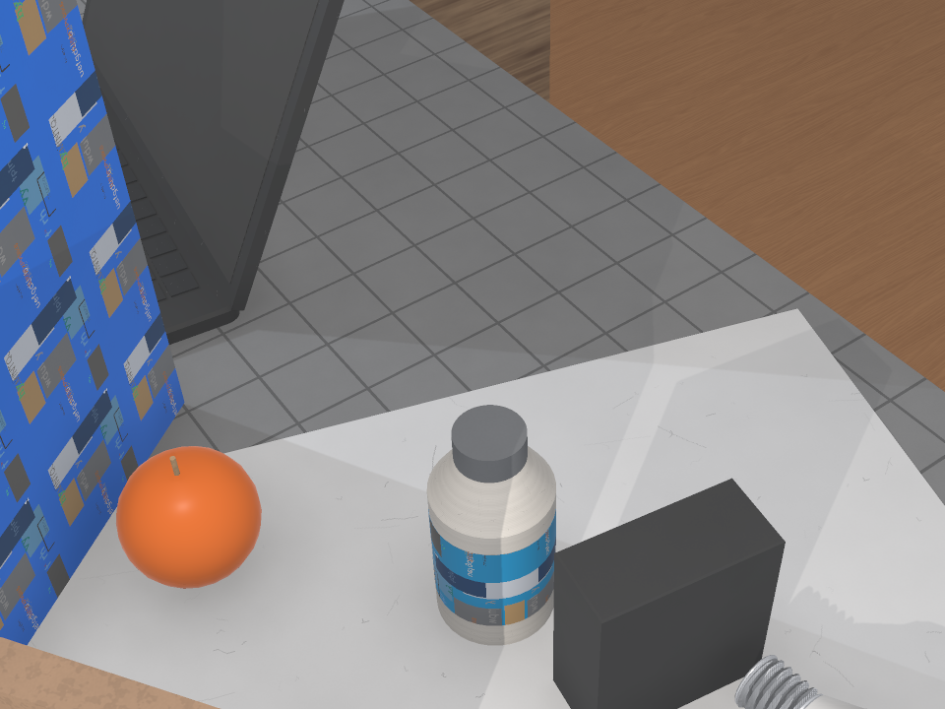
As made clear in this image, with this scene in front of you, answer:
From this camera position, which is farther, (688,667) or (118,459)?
(118,459)

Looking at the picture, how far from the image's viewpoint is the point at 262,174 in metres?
0.70

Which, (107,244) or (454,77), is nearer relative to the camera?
(107,244)

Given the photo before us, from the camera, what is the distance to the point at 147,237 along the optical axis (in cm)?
77.4

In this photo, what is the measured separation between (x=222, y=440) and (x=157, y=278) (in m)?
0.12

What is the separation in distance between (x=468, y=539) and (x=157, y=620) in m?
0.16

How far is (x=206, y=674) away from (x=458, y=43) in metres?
0.52

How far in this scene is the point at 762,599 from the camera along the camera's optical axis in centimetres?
52.6

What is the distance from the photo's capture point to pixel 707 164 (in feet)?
6.50

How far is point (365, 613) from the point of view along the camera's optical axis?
0.59m

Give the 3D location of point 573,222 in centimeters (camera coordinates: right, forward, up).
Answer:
(6.0, 79.0, 7.9)

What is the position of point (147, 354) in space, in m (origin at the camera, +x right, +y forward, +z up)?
(-0.157, 0.644, 0.000)

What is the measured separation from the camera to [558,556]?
0.50 meters

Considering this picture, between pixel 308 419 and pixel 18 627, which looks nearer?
pixel 18 627

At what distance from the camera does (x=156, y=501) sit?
572 mm

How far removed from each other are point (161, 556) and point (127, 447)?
0.09 meters

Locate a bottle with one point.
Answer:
[492, 529]

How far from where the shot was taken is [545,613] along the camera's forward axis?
0.58m
